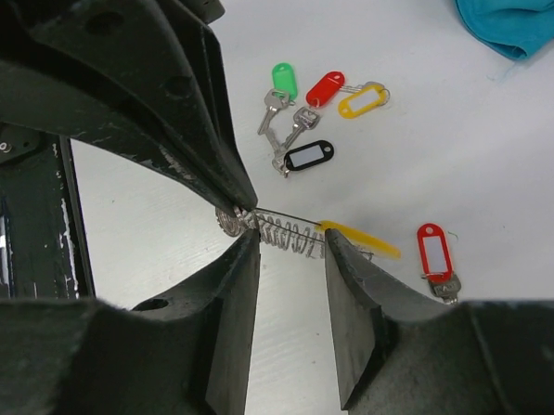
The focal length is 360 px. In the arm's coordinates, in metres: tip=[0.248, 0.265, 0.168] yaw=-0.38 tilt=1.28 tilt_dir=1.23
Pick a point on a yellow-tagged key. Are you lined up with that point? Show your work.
Yellow-tagged key: at (374, 95)
Going straight down, the gripper lands at: (316, 288)
Gap right in the image ≈ 0.061 m
Gap up in the image ≈ 0.181 m
Image right, in the arm's axes = (cos(yaw), sin(yaw)) = (cos(-0.38), sin(-0.38)) = (0.929, -0.371)
Image up, in the arm's axes = (-sin(yaw), cos(yaw)) = (0.371, 0.929)
Move = gap right × image right + gap up × image up = 0.061 × (0.929, -0.371) + 0.181 × (0.371, 0.929) = (0.124, 0.146) m
Target = tip + move = (0.248, 0.265) + (0.124, 0.146) = (0.372, 0.411) m
Distance to move = √(0.124² + 0.146²) = 0.192 m
Lined up (within 0.02 m)? 0.192 ≥ 0.02, so no
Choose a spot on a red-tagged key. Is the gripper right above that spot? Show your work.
Red-tagged key: at (327, 88)
Going straight down, the gripper lands at: (316, 288)
Gap right in the image ≈ 0.016 m
Gap up in the image ≈ 0.193 m
Image right, in the arm's axes = (cos(yaw), sin(yaw)) = (cos(-0.38), sin(-0.38)) = (0.929, -0.371)
Image up, in the arm's axes = (-sin(yaw), cos(yaw)) = (0.371, 0.929)
Move = gap right × image right + gap up × image up = 0.016 × (0.929, -0.371) + 0.193 × (0.371, 0.929) = (0.086, 0.173) m
Target = tip + move = (0.248, 0.265) + (0.086, 0.173) = (0.334, 0.438) m
Distance to move = √(0.086² + 0.173²) = 0.193 m
Lined up (within 0.02 m)? 0.193 ≥ 0.02, so no
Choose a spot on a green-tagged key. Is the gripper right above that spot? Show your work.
Green-tagged key: at (283, 74)
Going straight down, the gripper lands at: (316, 288)
Gap right in the image ≈ -0.029 m
Gap up in the image ≈ 0.215 m
Image right, in the arm's axes = (cos(yaw), sin(yaw)) = (cos(-0.38), sin(-0.38)) = (0.929, -0.371)
Image up, in the arm's axes = (-sin(yaw), cos(yaw)) = (0.371, 0.929)
Move = gap right × image right + gap up × image up = -0.029 × (0.929, -0.371) + 0.215 × (0.371, 0.929) = (0.053, 0.210) m
Target = tip + move = (0.248, 0.265) + (0.053, 0.210) = (0.301, 0.475) m
Distance to move = √(0.053² + 0.210²) = 0.217 m
Lined up (within 0.02 m)? 0.217 ≥ 0.02, so no
